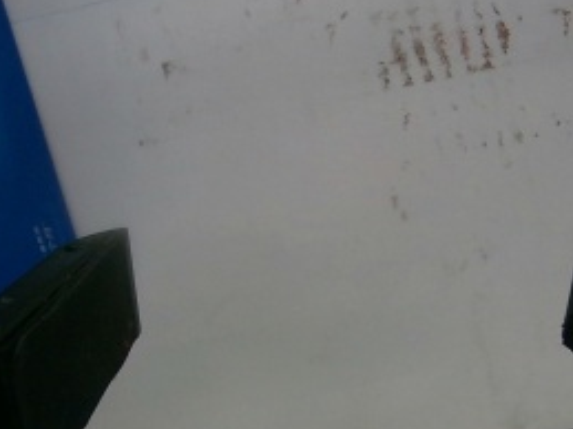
### Estimate the true distance between point 366,14 and point 153,184. Answer in cm. Answer in a sentence.
Measured in 3D, the distance from point 366,14 to point 153,184 is 14.8 cm.

### Say the depth of point 410,359. Answer in cm. Answer in a sentence.
The camera sees point 410,359 at a depth of 28.4 cm.

### camera to point 366,14 distance pls
Answer in cm. Answer in a sentence.
Point 366,14 appears at a camera distance of 25.4 cm.

